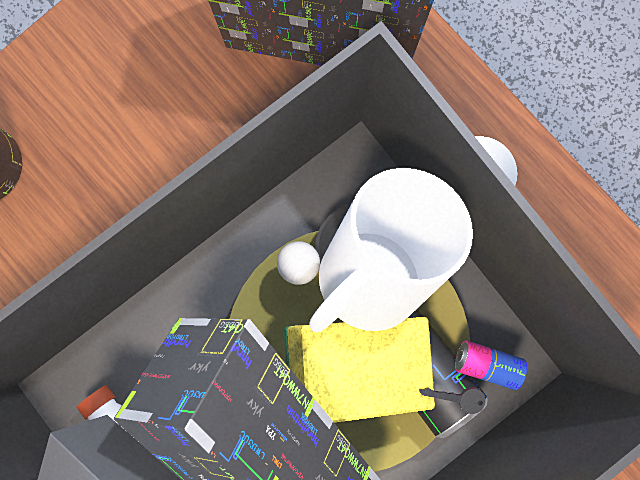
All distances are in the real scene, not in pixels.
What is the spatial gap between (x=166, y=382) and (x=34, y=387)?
0.285m

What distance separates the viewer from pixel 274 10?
1.841 feet

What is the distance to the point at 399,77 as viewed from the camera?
473 mm

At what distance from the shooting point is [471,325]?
64.7cm

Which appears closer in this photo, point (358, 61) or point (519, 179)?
point (358, 61)

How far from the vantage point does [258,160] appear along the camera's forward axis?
0.523 m

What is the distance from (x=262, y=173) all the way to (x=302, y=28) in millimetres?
124

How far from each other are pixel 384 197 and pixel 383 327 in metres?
0.096

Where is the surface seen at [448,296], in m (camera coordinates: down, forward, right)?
(0.049, 0.627, 0.111)

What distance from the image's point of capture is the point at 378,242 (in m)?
0.549

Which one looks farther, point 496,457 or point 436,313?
point 436,313

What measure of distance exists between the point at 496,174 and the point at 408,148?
0.148m

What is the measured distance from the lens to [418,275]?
542 millimetres

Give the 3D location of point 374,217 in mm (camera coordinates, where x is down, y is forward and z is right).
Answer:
(-16, 522, 39)

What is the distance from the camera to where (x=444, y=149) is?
49.4 cm

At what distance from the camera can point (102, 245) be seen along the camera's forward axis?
1.441ft

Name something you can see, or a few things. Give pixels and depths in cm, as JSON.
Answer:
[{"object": "key", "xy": [463, 398], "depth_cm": 54.3}, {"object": "ball", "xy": [298, 263], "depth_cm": 56.6}]

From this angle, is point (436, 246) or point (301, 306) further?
point (301, 306)
